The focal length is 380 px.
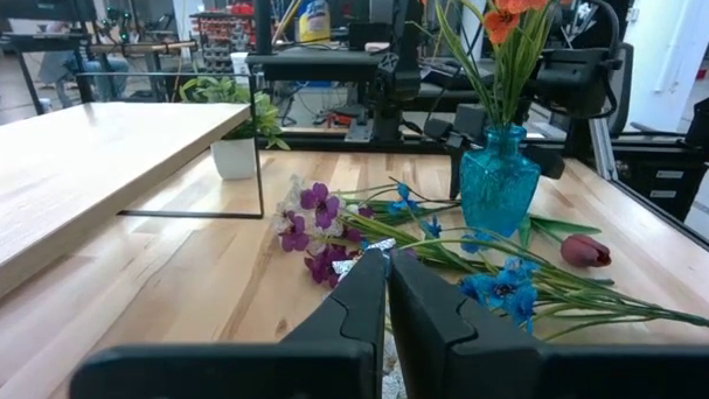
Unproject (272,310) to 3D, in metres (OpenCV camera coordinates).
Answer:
(-0.080, 0.109, 0.367)

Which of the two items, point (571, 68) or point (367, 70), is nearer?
point (571, 68)

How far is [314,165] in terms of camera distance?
0.733 meters

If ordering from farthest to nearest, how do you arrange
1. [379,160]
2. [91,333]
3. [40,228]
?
[379,160] → [91,333] → [40,228]

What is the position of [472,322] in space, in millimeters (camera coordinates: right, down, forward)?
(20, 21, 65)

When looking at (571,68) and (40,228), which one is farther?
(571,68)

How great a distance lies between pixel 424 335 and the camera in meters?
0.070

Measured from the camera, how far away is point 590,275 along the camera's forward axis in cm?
42.9

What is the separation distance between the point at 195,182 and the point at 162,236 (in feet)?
0.600

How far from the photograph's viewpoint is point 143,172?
26.5 cm

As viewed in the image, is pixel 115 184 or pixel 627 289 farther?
pixel 627 289

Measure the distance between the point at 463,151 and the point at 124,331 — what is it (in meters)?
0.428

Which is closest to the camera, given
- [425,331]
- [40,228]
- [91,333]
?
[425,331]

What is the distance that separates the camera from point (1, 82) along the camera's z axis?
11.050 ft

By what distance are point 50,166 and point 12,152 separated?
0.058m

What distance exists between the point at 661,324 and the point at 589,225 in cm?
19.7

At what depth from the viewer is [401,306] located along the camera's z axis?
0.285 feet

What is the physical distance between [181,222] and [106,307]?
178 millimetres

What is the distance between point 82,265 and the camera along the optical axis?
43.9 centimetres

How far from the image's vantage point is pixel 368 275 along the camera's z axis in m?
0.086

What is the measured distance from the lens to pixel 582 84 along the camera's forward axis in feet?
1.371

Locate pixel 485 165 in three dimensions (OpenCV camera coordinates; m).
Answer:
(0.148, -0.039, 0.430)

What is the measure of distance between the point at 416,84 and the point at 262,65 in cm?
58.9
